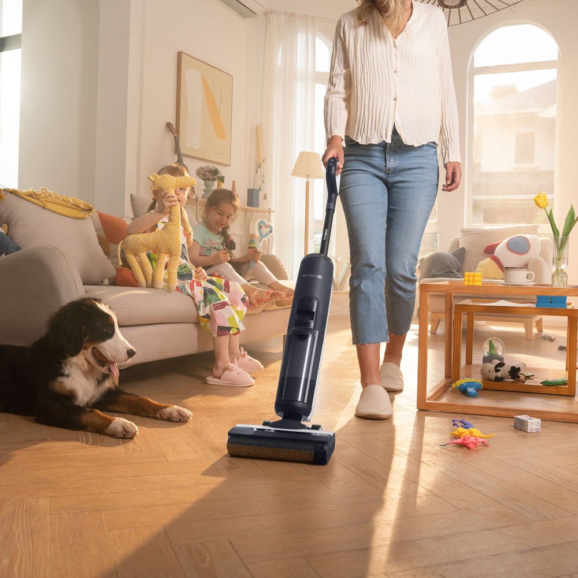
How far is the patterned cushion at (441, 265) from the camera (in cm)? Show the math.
Endpoints: (418, 264), (464, 262)
Actual span ≈ 34.1 cm
Span in the image = √((464 - 418)² + (264 - 262)²) = 46 px
Focal length ≈ 620 px
Depth = focal length · actual span / span in the image = 620 · 34.1 / 46 = 459.6 cm
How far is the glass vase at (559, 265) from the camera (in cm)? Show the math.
Endpoints: (561, 237), (559, 286)
Actual span ≈ 17.6 cm
Span in the image = √((561 - 559)² + (286 - 237)²) = 49 px
Depth = focal length · actual span / span in the image = 620 · 17.6 / 49 = 222.7 cm
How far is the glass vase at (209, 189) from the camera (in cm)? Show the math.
Endpoints: (209, 180), (206, 199)
Actual span ≈ 15.1 cm
Span in the image = √((209 - 206)² + (199 - 180)²) = 19 px
Depth = focal length · actual span / span in the image = 620 · 15.1 / 19 = 492.7 cm
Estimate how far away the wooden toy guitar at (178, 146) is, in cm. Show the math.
Endpoints: (171, 122), (185, 170)
Actual span ≈ 36.8 cm
Span in the image = √((185 - 171)² + (170 - 122)²) = 50 px
Depth = focal length · actual span / span in the image = 620 · 36.8 / 50 = 456.3 cm
